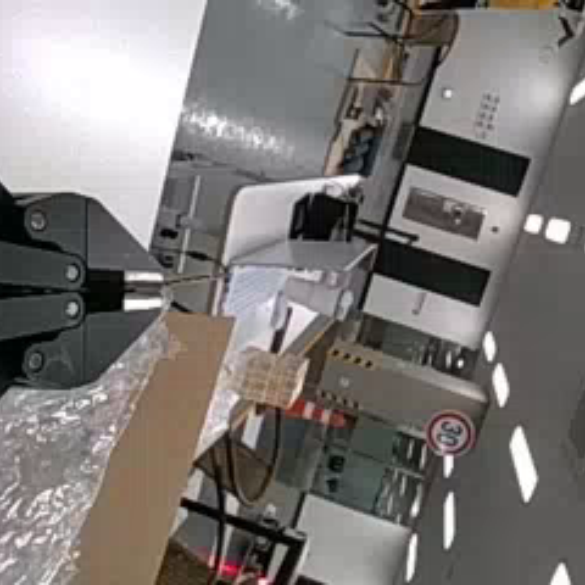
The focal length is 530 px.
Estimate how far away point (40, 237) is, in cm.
15.7
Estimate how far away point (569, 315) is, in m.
5.763
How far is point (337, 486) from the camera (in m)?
12.224
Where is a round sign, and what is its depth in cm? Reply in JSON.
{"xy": [449, 430], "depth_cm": 501.3}
